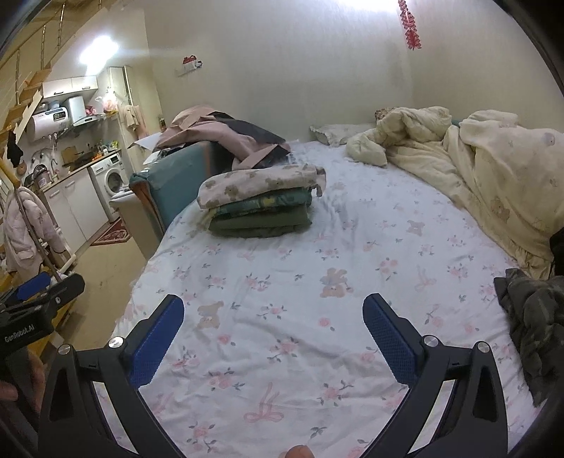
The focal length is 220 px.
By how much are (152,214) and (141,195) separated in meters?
0.067

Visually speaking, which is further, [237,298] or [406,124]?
[406,124]

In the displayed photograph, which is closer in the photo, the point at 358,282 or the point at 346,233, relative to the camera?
the point at 358,282

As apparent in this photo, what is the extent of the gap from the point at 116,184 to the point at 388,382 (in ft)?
10.645

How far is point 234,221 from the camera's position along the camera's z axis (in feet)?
1.789

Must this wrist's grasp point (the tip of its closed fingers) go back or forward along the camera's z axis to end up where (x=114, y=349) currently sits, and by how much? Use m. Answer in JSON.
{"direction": "back", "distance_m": 0.069}

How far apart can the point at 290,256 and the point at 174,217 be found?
0.420 meters

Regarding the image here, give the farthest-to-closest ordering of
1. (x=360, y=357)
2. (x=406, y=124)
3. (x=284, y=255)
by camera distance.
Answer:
(x=406, y=124) → (x=284, y=255) → (x=360, y=357)

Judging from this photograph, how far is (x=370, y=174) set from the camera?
793 mm

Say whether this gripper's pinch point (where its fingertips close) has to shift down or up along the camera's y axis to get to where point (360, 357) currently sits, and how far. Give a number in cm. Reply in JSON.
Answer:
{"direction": "down", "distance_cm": 13.5}

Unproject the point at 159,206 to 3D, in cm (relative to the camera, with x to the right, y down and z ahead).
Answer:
(-34.2, -8.6, 59.1)

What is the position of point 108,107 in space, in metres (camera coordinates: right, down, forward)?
(-2.249, -1.739, 1.934)

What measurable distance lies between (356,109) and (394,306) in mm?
1624

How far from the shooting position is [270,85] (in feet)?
4.514

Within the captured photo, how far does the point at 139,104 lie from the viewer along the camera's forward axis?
2495 mm

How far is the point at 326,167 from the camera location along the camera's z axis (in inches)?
36.45

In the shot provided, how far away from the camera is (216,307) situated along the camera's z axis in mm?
371

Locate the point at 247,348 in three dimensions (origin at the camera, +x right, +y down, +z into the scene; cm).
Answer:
(-4.0, 17.2, 29.7)

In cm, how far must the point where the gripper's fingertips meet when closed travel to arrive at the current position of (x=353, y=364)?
21.5

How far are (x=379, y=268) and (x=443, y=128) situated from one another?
2.715 feet

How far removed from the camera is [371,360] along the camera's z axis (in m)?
0.244

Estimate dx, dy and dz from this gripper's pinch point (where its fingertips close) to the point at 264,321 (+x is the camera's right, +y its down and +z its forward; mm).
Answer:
(-16, 104, 207)

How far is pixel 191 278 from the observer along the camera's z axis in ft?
1.460

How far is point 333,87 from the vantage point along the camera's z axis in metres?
1.344

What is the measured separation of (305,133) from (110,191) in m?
2.440

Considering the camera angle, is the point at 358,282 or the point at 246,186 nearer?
the point at 358,282

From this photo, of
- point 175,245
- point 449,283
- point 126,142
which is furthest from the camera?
point 126,142
